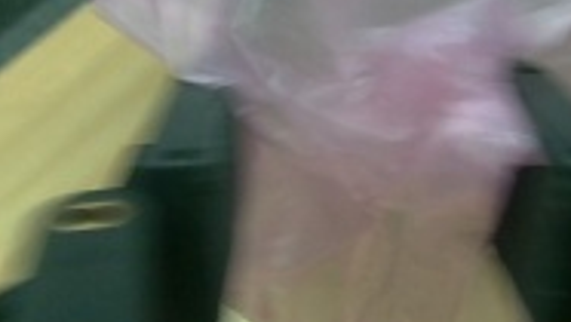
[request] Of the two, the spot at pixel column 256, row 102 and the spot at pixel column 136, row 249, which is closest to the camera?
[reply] the spot at pixel column 136, row 249
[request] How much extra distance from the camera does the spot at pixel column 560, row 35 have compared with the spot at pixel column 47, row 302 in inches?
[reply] 1.5 in
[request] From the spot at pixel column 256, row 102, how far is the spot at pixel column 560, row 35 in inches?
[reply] 1.9 in
